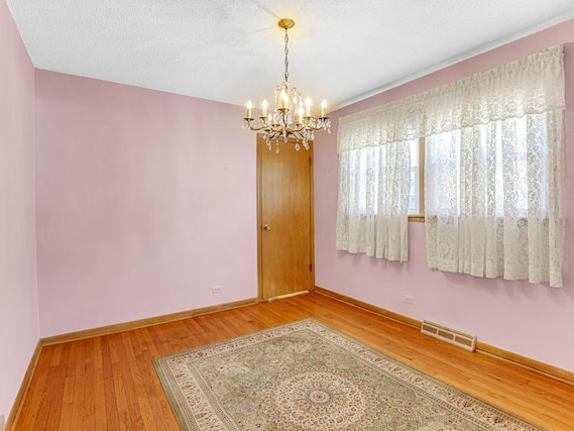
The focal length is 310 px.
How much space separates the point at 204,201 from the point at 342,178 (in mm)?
1826

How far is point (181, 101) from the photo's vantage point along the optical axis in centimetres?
362

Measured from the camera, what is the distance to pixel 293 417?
1.92 m

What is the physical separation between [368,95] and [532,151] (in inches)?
75.6

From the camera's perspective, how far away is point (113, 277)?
128 inches

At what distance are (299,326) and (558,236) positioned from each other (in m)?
2.39

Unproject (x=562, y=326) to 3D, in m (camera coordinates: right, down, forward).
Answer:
(2.04, 0.82, 2.31)

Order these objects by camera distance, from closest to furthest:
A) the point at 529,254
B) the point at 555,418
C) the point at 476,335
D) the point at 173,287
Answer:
the point at 555,418, the point at 529,254, the point at 476,335, the point at 173,287

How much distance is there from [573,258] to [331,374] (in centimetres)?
196

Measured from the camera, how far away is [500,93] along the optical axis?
2.55 m

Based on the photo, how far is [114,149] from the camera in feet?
10.6

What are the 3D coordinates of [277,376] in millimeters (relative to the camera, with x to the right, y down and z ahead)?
(-72, 1247, 2372)

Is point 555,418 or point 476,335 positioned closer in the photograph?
point 555,418

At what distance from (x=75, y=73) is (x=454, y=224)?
395 centimetres

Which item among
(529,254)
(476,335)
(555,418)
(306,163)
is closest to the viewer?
(555,418)

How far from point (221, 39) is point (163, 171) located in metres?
1.65

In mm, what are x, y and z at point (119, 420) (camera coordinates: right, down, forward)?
(-1043, 1274, 1895)

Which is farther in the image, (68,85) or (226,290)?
(226,290)

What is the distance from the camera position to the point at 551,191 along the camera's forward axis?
228 centimetres

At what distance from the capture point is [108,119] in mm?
3200

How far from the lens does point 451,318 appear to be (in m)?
3.00

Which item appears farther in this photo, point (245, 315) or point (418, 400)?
point (245, 315)

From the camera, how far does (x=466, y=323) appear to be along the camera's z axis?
2882 mm
